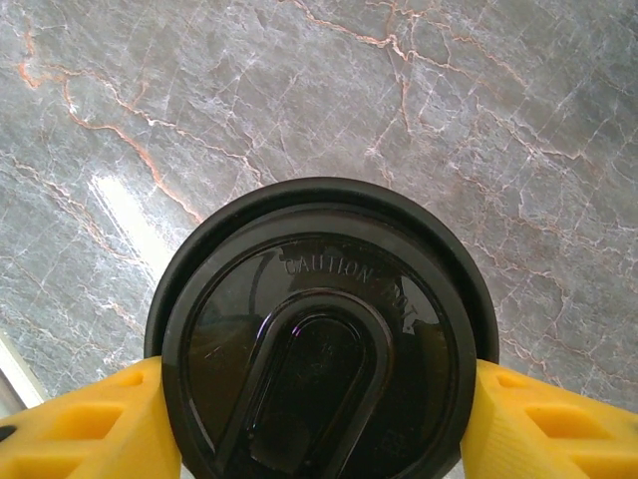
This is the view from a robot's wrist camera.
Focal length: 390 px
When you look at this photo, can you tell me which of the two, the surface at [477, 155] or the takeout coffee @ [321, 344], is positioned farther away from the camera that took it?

The surface at [477, 155].

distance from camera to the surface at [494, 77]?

0.186 meters.

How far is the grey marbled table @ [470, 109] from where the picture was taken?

0.186 meters.

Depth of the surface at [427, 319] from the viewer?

0.083 meters.

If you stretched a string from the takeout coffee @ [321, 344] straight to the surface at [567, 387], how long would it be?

0.169 meters.

